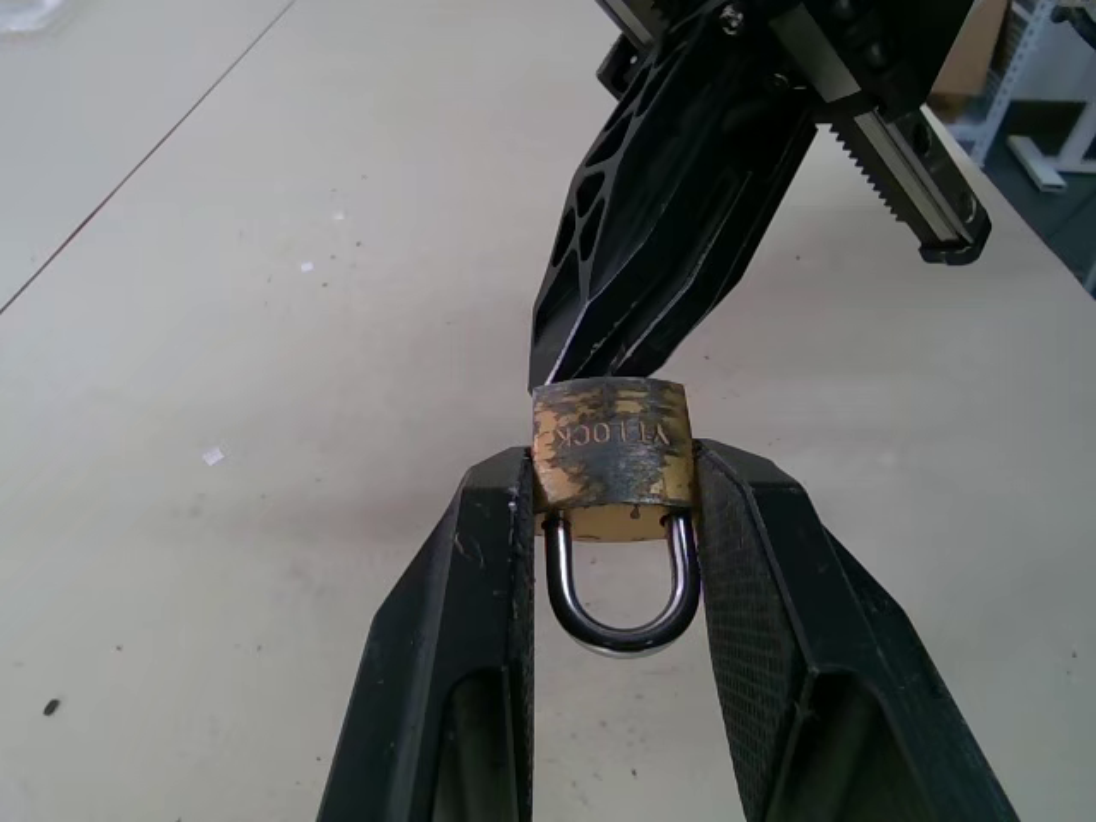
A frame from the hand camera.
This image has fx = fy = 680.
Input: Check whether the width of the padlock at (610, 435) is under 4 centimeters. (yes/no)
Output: Yes.
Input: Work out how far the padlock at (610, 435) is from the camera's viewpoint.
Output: I'd estimate 3.7 inches.
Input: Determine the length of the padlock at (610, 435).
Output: 1.5 inches end to end.
